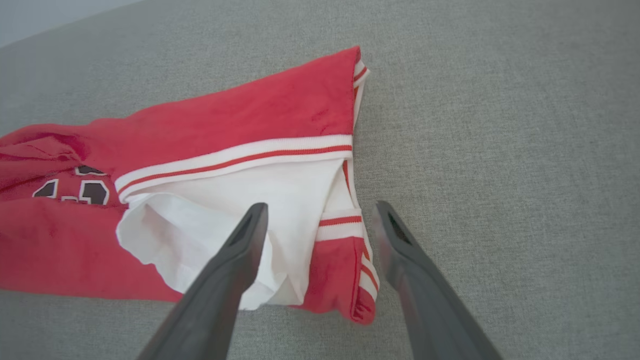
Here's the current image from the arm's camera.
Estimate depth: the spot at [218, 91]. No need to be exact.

24 cm.

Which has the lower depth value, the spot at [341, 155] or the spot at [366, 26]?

The spot at [341, 155] is closer.

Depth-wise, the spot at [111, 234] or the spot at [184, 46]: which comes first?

It's the spot at [111, 234].

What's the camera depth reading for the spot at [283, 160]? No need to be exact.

Approximately 18 cm.

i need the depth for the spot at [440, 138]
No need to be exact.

It's roughly 18 cm from the lens.

